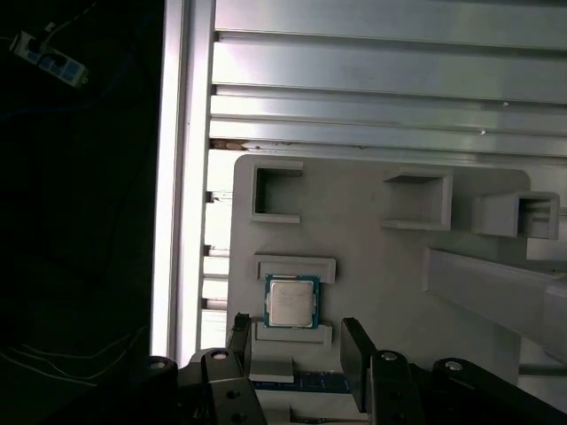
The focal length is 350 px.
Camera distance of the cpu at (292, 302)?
242 mm
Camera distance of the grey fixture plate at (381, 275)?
255 mm
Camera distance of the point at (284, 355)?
256 mm
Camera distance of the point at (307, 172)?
254 mm
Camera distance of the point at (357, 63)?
259 mm
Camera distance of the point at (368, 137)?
261 mm
